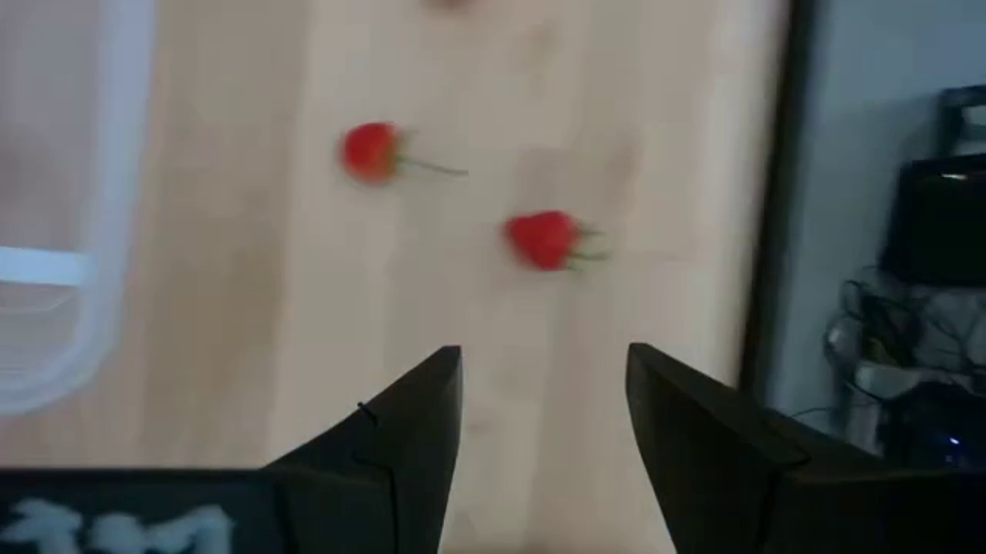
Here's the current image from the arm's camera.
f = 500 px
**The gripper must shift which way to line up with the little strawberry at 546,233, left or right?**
Right

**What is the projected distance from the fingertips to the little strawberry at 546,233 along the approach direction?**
Approx. 14 cm

